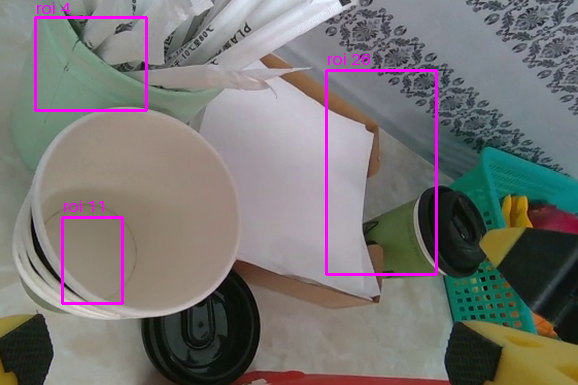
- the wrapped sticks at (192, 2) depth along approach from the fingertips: 0.080 metres.
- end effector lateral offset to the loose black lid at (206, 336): Left 0.032 metres.
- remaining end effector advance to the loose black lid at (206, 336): 0.158 metres.
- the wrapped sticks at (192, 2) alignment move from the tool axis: Left 0.019 metres, up 0.069 metres.
